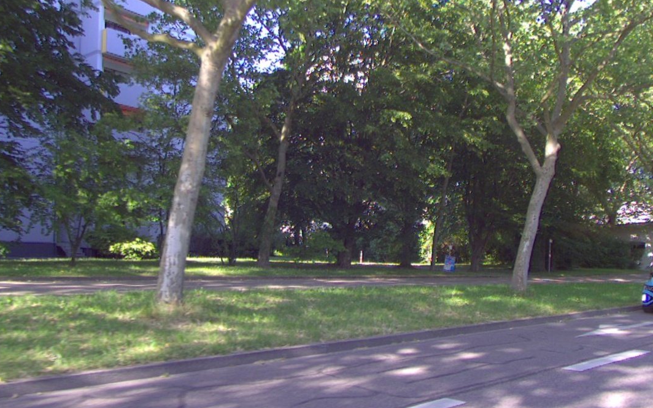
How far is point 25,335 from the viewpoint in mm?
7855

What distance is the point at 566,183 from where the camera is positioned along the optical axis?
49.0 metres

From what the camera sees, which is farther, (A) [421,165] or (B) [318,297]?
(A) [421,165]

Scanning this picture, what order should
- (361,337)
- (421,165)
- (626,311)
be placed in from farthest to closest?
(421,165), (626,311), (361,337)

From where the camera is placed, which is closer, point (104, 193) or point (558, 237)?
point (104, 193)

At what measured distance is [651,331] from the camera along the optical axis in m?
13.4

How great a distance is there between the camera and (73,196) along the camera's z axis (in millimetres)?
18108

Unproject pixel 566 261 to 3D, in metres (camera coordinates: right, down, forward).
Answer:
(18.05, 4.26, 48.99)

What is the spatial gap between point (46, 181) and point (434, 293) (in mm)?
12801

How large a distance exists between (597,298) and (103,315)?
592 inches

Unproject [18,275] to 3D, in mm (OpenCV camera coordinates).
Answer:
(-7710, 1713, 14386)

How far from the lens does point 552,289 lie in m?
20.9

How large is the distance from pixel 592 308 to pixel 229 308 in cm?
1109

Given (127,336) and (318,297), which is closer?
(127,336)

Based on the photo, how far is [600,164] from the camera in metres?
33.7

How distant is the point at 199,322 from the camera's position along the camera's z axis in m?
9.75

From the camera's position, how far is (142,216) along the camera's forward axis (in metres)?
19.4

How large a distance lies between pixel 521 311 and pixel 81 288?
10.2 m

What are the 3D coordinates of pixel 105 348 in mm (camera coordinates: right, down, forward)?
(-2830, 1775, 7448)

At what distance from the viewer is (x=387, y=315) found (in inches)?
478

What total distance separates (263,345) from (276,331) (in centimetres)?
74

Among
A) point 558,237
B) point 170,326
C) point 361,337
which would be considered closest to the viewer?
point 170,326

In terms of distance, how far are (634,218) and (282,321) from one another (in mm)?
55647
